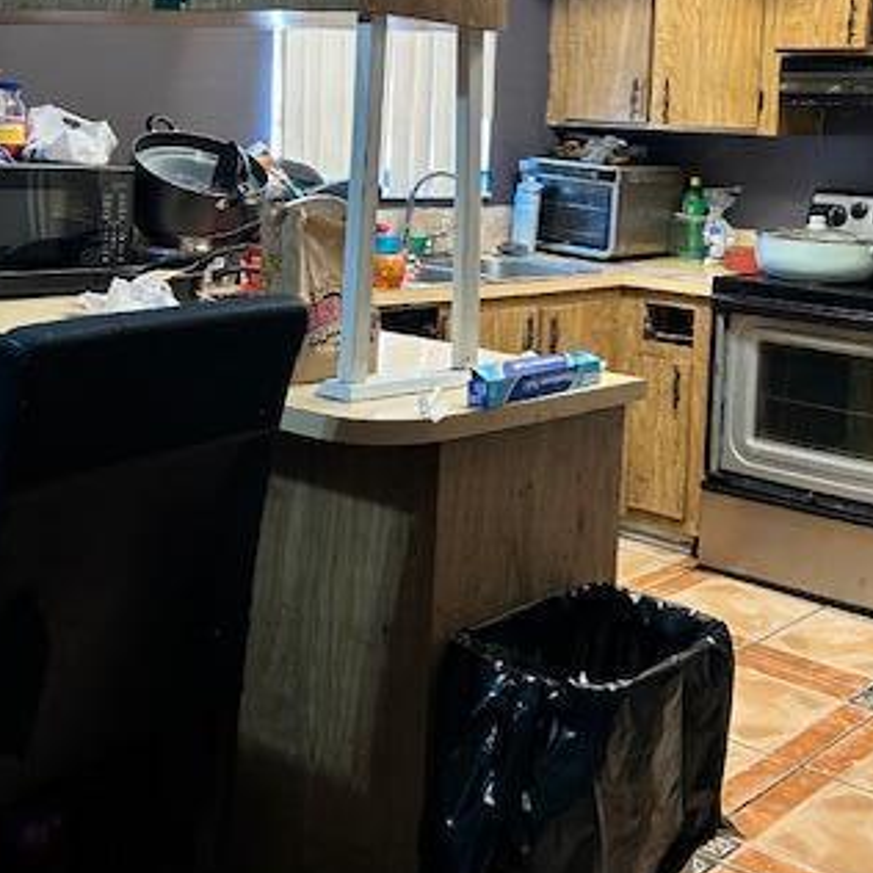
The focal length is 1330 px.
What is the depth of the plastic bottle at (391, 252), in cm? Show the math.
Edges: (388, 222), (388, 291)
True size ≈ 19.1 cm
Apparent size = 291 − 222 = 69 px
Distance = focal length × true size / apparent size = 1330 × 19.1 / 69 = 368.2 cm
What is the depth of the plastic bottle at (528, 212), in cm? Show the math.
Edges: (529, 172), (522, 252)
True size ≈ 29.1 cm
Apparent size = √((529 − 522)² + (252 − 172)²) = 80 px
Distance = focal length × true size / apparent size = 1330 × 29.1 / 80 = 483.8 cm
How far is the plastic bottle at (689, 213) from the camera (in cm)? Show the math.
Edges: (693, 176), (690, 259)
True size ≈ 31.0 cm
Apparent size = √((693 − 690)² + (259 − 176)²) = 83 px
Distance = focal length × true size / apparent size = 1330 × 31.0 / 83 = 496.7 cm
